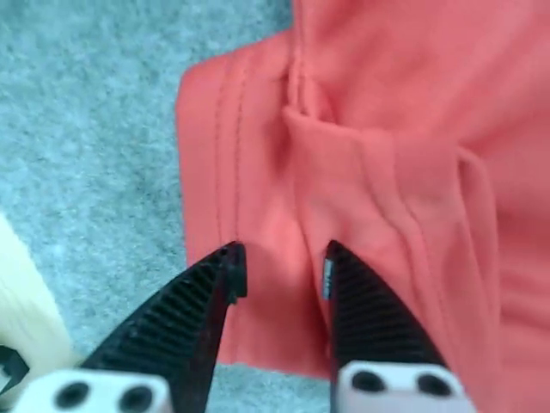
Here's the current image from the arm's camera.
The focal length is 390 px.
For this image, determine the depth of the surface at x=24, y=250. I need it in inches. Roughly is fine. Close to 5 in.
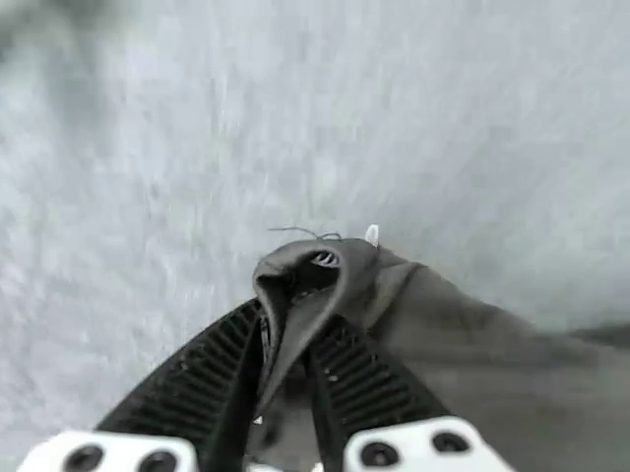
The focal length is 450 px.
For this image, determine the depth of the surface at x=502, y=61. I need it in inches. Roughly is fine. Close to 9 in.
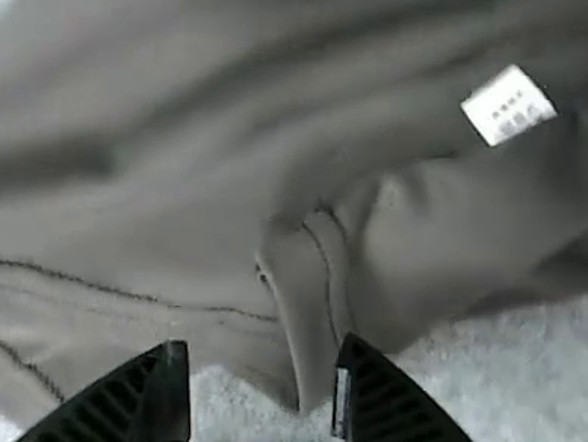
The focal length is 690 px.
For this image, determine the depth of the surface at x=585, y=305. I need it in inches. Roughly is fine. Close to 8 in.
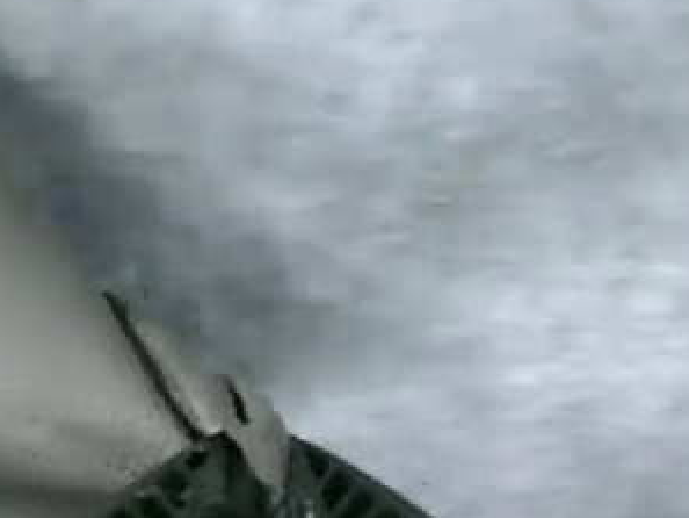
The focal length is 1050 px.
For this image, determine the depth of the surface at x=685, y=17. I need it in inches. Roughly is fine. Close to 6 in.
